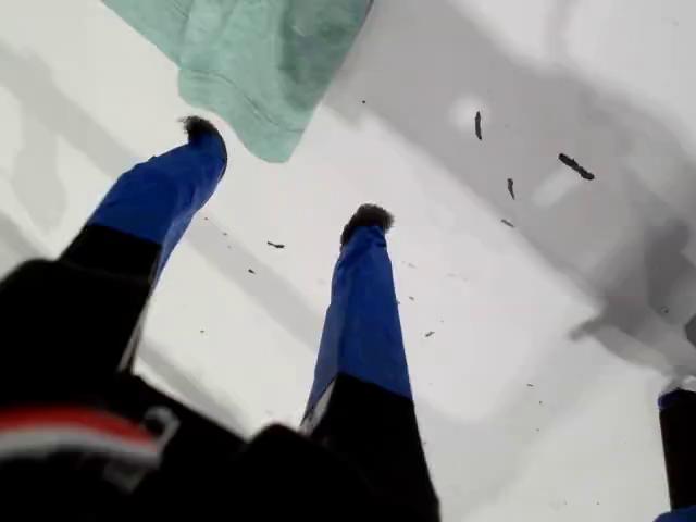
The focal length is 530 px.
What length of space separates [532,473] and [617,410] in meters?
0.073

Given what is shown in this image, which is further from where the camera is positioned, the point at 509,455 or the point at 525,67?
the point at 509,455

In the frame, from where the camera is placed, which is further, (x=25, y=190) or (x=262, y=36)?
(x=25, y=190)

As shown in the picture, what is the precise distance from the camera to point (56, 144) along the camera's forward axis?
292 mm

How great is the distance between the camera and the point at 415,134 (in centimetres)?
20.5

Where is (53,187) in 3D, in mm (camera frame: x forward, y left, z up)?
(315, 170, 43)

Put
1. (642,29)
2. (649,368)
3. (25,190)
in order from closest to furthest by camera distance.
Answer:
(642,29)
(649,368)
(25,190)

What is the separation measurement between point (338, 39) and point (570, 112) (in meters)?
0.085

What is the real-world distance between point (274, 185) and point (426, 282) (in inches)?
3.29

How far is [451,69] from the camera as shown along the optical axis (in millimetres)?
186

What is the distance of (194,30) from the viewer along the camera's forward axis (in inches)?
8.48

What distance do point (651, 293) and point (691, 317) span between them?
18 millimetres

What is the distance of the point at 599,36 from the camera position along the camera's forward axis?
0.164m

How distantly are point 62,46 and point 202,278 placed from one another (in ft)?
0.442

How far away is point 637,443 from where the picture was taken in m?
0.257

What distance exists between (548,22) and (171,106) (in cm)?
16.3

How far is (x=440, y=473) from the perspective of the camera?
333 millimetres

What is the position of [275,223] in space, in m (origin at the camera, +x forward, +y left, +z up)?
(0.261, 0.034, 0.019)

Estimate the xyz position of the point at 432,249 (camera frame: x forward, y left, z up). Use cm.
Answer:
(23.5, -3.9, 0.5)

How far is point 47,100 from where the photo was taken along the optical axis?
0.903ft

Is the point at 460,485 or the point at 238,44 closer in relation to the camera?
the point at 238,44

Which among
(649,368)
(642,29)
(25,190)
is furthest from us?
(25,190)

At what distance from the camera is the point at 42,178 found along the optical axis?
0.314 m
